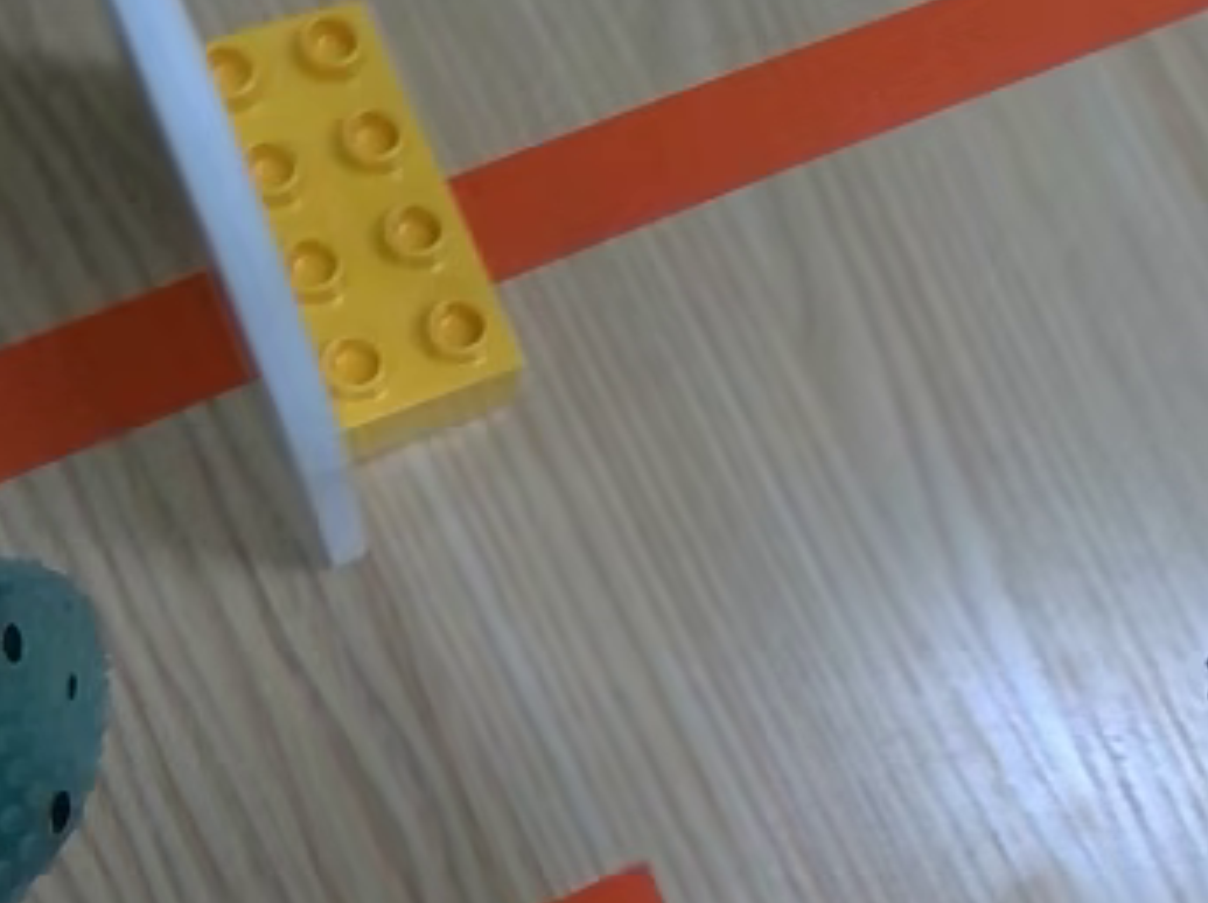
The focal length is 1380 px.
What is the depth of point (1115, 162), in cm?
25.3
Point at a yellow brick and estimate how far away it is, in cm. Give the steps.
Position in the image: (372, 215)
Edges: (295, 14), (441, 423)
Span in pixels = sqrt((441 - 295)**2 + (423 - 14)**2) = 434 px
Actual span ~ 6.5 cm
Depth = focal length * actual span / span in pixels = 1380 * 6.5 / 434 = 20.7 cm
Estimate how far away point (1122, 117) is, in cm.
25.5
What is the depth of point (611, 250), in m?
0.235
